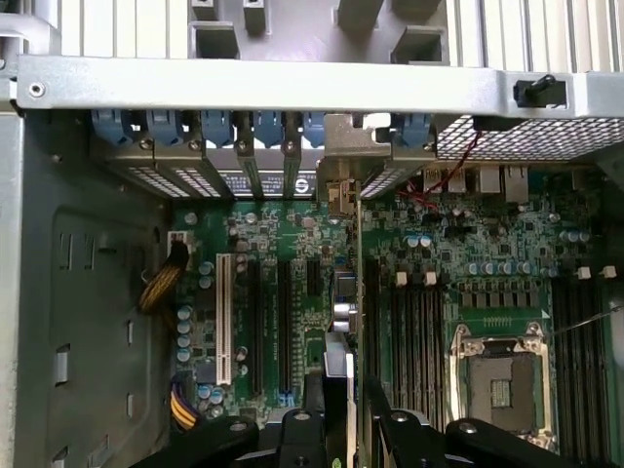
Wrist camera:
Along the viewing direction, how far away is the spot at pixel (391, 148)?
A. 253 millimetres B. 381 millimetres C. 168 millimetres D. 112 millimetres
C. 168 millimetres
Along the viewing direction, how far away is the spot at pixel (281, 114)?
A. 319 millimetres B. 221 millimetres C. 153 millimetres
C. 153 millimetres
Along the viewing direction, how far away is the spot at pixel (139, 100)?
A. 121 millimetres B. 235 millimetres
A. 121 millimetres
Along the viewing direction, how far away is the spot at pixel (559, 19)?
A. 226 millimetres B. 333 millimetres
B. 333 millimetres
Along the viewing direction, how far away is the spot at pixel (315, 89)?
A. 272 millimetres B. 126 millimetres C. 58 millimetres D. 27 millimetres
B. 126 millimetres
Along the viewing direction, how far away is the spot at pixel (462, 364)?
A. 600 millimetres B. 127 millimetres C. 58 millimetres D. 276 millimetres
D. 276 millimetres
